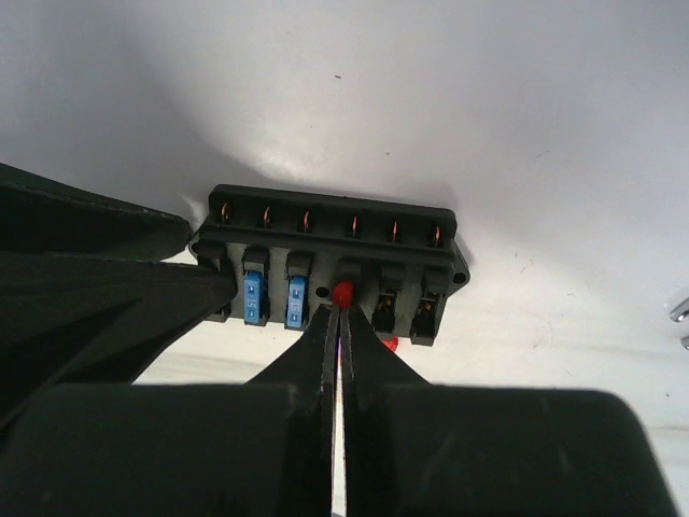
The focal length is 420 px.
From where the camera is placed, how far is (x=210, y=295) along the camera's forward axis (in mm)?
148

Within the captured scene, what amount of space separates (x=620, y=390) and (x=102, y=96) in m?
0.265

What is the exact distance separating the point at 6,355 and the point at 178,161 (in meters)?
0.088

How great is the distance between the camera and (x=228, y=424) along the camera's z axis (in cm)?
3.2

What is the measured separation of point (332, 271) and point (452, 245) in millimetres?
46

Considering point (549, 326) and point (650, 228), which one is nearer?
point (650, 228)

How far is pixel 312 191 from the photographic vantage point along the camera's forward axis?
165 millimetres

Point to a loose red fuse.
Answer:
(390, 345)

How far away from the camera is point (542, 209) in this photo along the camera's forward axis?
161 mm

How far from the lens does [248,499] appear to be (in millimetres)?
29

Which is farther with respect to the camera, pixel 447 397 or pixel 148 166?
pixel 148 166

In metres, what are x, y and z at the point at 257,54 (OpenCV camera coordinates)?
(-0.030, -0.068, 0.139)

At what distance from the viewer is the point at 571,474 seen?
30 mm

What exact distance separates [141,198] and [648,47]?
18.7 cm

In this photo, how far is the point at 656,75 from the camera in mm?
133

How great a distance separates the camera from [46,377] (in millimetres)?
112

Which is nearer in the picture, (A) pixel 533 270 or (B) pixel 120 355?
(B) pixel 120 355

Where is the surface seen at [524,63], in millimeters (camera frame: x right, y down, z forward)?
(57, -63, 134)
